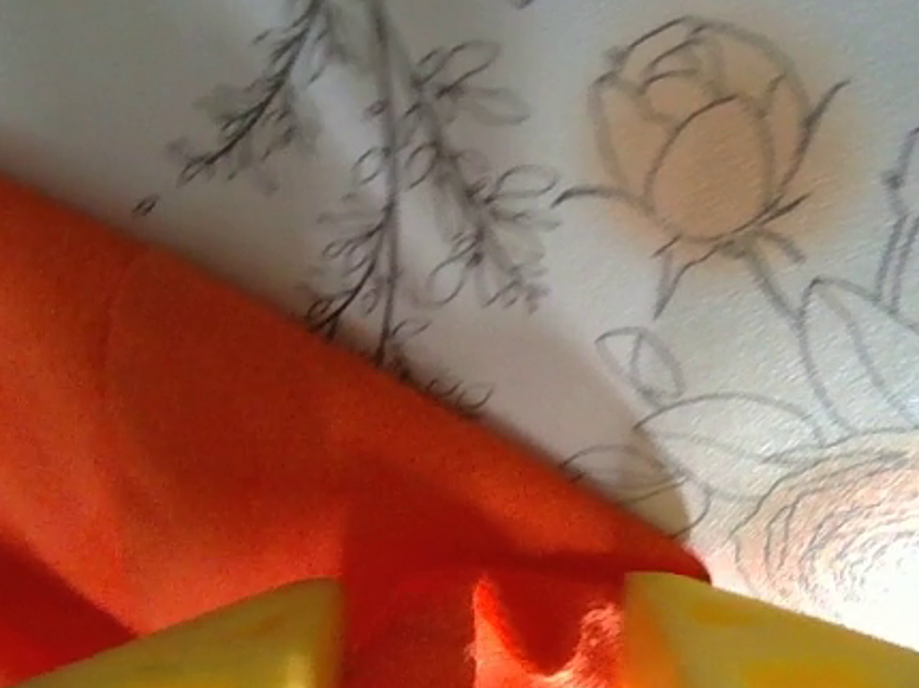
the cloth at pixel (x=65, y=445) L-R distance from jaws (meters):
left: 0.048
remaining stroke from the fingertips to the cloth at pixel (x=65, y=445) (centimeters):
1.0
